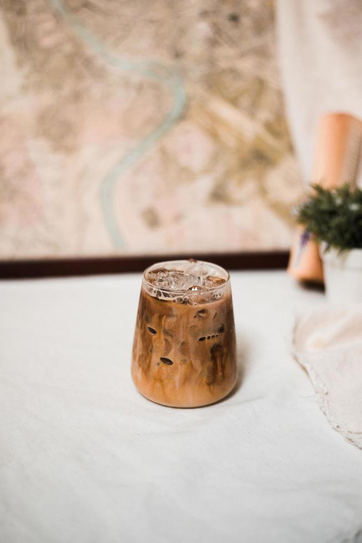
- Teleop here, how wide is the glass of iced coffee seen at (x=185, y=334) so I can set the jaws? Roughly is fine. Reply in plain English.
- I'd say 3 inches.
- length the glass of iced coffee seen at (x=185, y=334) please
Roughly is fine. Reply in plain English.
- Roughly 4 inches.
